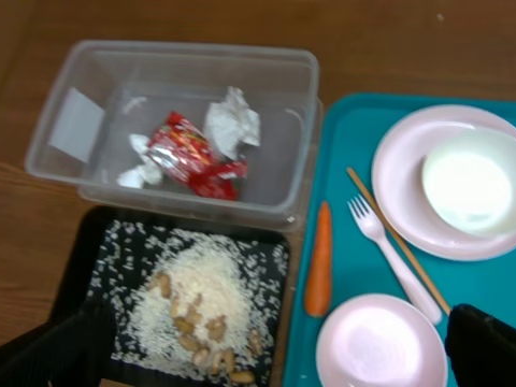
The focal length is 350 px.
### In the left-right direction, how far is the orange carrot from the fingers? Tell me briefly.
About 3.9 cm right, I think.

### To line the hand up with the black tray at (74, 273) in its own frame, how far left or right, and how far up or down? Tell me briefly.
It's 25.4 cm left and 20.0 cm down.

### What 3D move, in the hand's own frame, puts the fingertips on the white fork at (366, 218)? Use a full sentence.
Move the gripper 9.7 cm right, 13.4 cm down and 28.5 cm forward.

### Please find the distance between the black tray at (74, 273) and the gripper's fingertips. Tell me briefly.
Looks like 41.8 cm.

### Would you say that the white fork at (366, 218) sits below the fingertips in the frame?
No.

